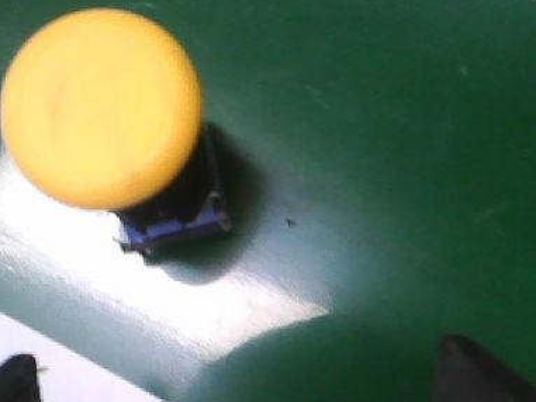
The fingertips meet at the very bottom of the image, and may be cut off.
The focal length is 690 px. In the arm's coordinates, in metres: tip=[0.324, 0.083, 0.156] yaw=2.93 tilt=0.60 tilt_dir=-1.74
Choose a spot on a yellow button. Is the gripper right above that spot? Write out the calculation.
Yellow button: at (101, 106)
Going straight down, the gripper lands at: (255, 391)
Offset right in the image ≈ -0.026 m
Offset up in the image ≈ 0.054 m
Image right, in the arm's axes = (cos(yaw), sin(yaw)) = (cos(2.93), sin(2.93)) = (-0.978, 0.210)
Image up, in the arm's axes = (-sin(yaw), cos(yaw)) = (-0.210, -0.978)
Move = offset right * image right + offset up * image up = -0.026 * (-0.978, 0.210) + 0.054 * (-0.210, -0.978) = (0.014, -0.058) m
New position = tip + move = (0.324, 0.083) + (0.014, -0.058) = (0.338, 0.025) m
Distance to move = sqrt(0.014^2 + (-0.058)^2) = 0.060 m
Lined up (within 0.02 m)? 0.060 >= 0.02, so no
